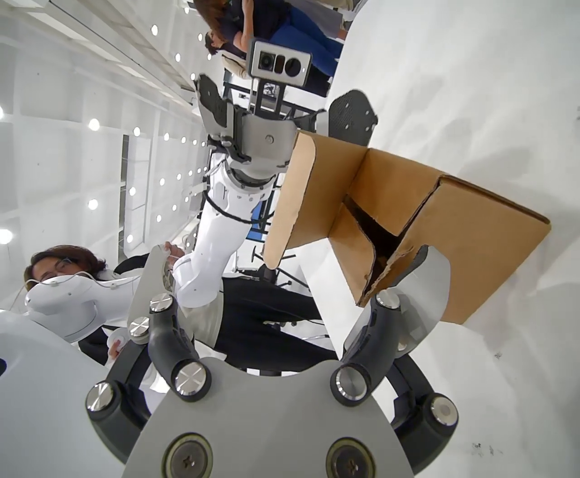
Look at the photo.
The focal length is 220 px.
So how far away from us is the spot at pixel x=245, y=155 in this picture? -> Close to 19.6 cm.
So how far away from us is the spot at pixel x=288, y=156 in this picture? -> Close to 21.0 cm.
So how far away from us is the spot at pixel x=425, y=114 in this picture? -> Close to 21.2 cm.
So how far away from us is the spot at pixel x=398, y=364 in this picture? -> Close to 7.6 cm.
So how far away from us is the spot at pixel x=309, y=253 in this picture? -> Close to 47.1 cm.
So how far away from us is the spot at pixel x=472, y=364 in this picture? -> Close to 12.3 cm.
